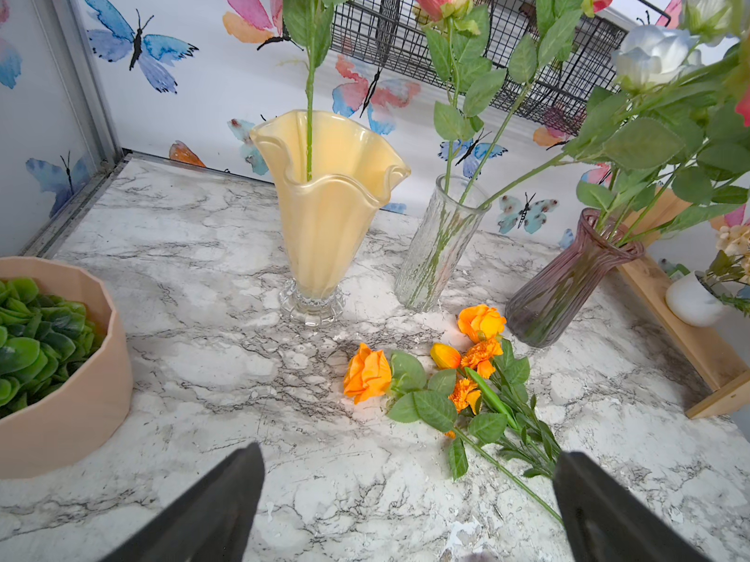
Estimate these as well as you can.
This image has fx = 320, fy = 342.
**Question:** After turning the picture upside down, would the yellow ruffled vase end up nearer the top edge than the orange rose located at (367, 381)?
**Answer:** no

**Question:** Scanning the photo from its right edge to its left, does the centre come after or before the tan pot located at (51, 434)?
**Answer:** before

